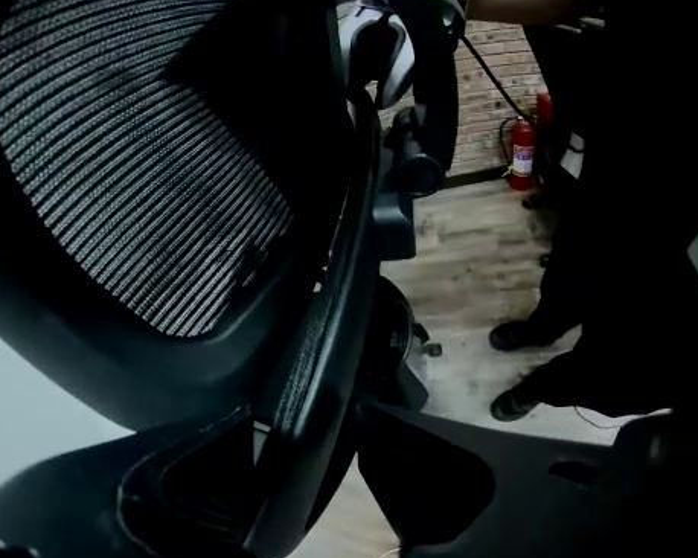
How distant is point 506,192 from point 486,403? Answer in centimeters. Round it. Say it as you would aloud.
one hundred twenty-two centimetres
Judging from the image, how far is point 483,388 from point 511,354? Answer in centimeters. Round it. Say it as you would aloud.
nineteen centimetres
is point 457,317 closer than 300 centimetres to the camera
yes
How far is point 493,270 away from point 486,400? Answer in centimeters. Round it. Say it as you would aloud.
sixty-three centimetres
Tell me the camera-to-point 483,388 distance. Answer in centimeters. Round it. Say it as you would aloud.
ninety-one centimetres
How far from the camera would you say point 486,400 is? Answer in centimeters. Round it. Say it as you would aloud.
eighty-eight centimetres
